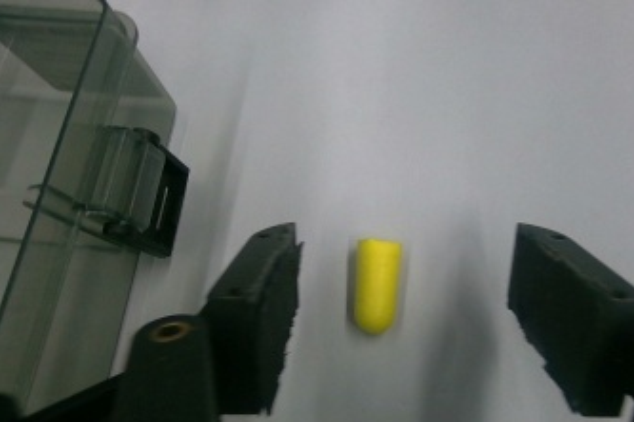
### Edge to edge, how wide is the small yellow foam earplug? Give it in inches.
0.4 inches

### How long is the small yellow foam earplug, measured along its longest visible side? Give it in inches.
0.9 inches

### depth of the small yellow foam earplug
Give it in inches.
4.2 inches

